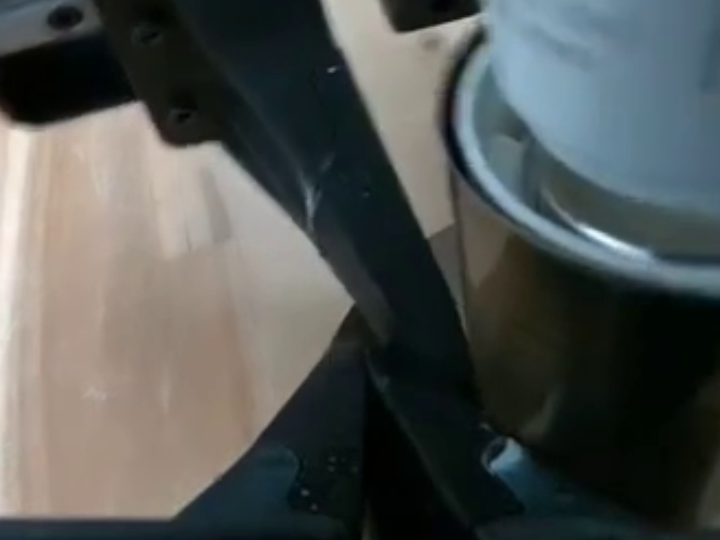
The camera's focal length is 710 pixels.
Estimate the camera's range to the spot at pixel (470, 433). (Unit: meters) Number only. Answer: 0.077
closer one? the spot at pixel (165, 53) / the spot at pixel (347, 12) Answer: spot at pixel (165, 53)
Am I right that the spot at pixel (330, 167) is closer to the camera than the spot at pixel (183, 361), or not? (Y/N) Answer: Y
Tell me how far into the scene the spot at pixel (42, 396) sits, measured from the camera. (Unit: meters) Number only. Answer: 0.148
What is the direct line distance between the spot at pixel (470, 433) and the spot at pixel (183, 361) in meters? Number only. Answer: 0.085
